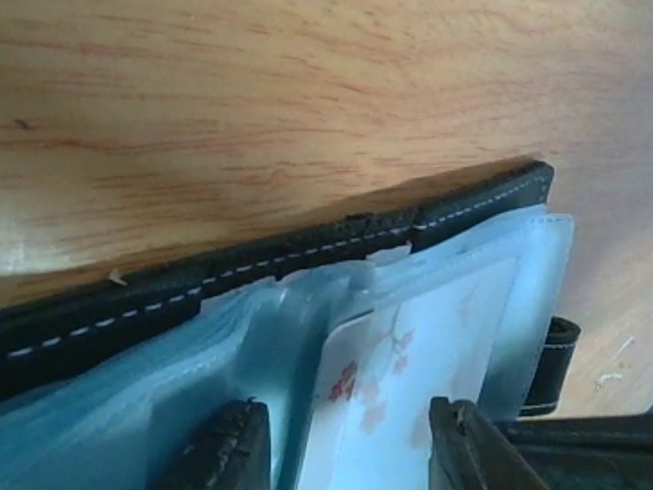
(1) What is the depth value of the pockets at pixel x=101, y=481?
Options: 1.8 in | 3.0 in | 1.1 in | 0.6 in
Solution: 3.0 in
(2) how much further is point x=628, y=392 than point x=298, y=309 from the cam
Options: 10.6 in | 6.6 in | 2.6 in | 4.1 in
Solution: 10.6 in
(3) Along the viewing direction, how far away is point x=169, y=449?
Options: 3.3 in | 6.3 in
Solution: 3.3 in
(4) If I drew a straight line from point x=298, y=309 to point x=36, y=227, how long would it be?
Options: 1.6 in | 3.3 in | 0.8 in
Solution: 1.6 in
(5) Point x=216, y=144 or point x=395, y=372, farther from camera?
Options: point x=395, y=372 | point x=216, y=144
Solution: point x=395, y=372
